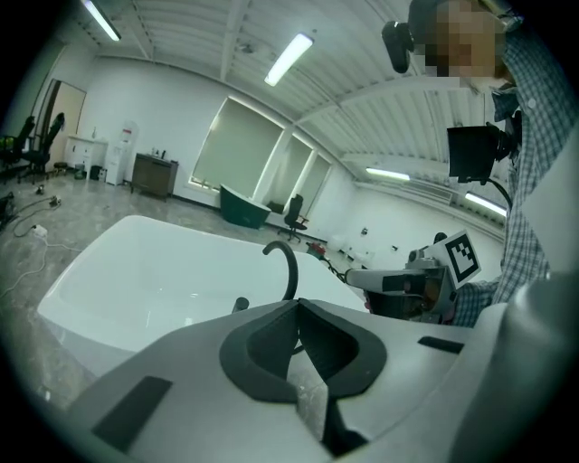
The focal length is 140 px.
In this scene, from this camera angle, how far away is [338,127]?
2614 mm

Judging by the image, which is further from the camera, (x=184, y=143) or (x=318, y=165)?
(x=318, y=165)

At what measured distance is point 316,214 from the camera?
4.532m

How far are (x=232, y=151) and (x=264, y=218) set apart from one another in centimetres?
182.5

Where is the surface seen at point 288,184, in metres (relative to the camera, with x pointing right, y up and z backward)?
(-0.149, 1.255, -3.814)

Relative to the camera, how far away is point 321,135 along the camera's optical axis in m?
3.239

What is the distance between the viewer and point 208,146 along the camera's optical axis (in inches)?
100.87

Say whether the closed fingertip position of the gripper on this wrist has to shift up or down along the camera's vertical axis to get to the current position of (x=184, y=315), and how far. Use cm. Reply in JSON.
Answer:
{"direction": "down", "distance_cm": 45.8}

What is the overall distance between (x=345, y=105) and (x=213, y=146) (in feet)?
9.337

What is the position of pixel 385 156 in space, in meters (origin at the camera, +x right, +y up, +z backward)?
(2.148, 1.667, -2.600)

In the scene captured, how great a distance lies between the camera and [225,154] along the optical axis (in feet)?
9.255

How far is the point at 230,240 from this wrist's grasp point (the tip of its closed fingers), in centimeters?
88.7

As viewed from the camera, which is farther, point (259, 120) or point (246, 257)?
point (259, 120)

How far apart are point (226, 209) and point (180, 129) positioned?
2108mm

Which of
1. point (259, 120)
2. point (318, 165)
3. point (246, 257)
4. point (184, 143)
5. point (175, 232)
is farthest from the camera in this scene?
point (318, 165)

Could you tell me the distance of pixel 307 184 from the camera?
4053mm

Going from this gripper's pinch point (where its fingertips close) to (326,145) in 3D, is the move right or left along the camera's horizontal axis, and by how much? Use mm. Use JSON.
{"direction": "right", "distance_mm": 911}

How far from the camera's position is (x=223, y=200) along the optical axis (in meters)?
2.658

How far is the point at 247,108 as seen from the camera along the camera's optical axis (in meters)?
2.545

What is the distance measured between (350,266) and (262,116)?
4717 millimetres

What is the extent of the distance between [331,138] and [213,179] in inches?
128.83

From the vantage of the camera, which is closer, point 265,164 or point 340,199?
point 265,164

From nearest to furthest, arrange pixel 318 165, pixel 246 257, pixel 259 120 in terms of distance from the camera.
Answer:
pixel 246 257 < pixel 259 120 < pixel 318 165

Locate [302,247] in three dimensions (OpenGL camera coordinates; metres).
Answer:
(0.242, -0.494, -3.518)

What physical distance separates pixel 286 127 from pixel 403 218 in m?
4.095

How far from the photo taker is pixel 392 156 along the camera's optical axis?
2471 millimetres

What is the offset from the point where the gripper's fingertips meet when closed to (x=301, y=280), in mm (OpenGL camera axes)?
(71, -443, -1129)
